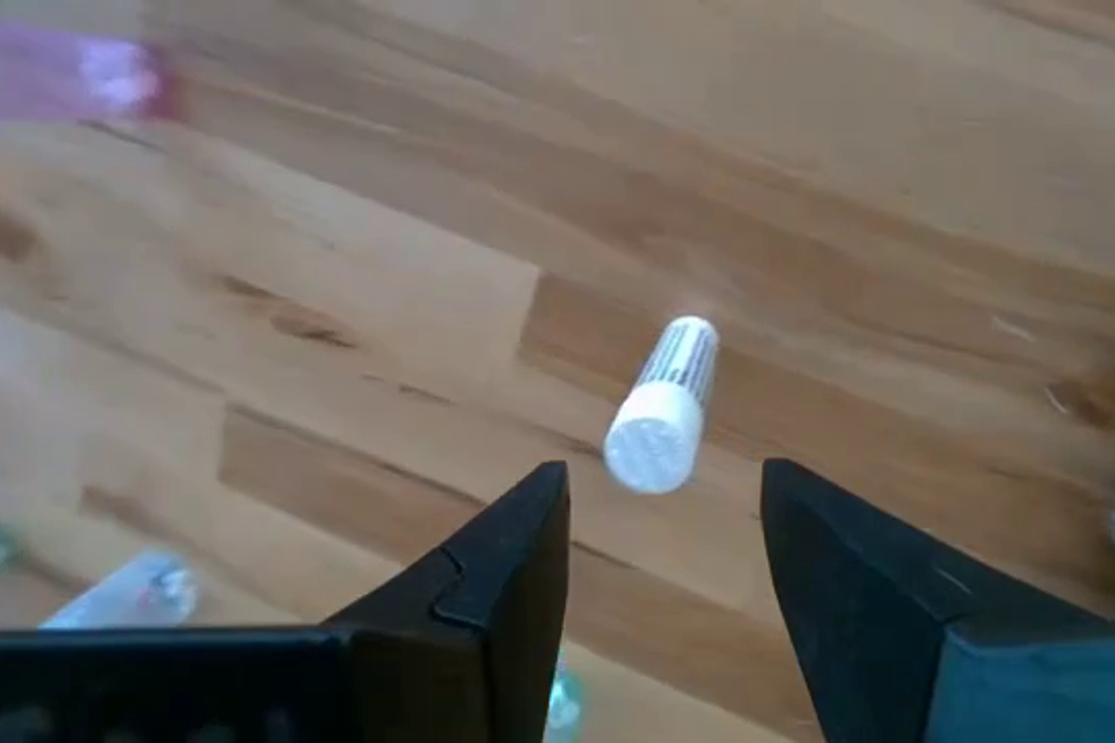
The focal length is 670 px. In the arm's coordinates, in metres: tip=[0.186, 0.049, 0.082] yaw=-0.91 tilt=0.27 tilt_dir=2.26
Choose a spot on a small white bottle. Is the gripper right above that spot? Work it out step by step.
Small white bottle: at (663, 405)
Where the gripper would land: (697, 431)
Error right in the image: about -0.007 m
Error up in the image: about 0.004 m
Image right, in the arm's axes = (cos(yaw), sin(yaw)) = (cos(-0.91), sin(-0.91)) = (0.614, -0.790)
Image up, in the arm's axes = (-sin(yaw), cos(yaw)) = (0.790, 0.614)
Move = error right * image right + error up * image up = -0.007 * (0.614, -0.790) + 0.004 * (0.790, 0.614) = (-0.001, 0.008) m
Goal = tip + move = (0.186, 0.049) + (-0.001, 0.008) = (0.185, 0.057) m
Distance to move = sqrt((-0.001)^2 + 0.008^2) = 0.008 m
Lined up (within 0.02 m)? 0.008 < 0.02, so yes
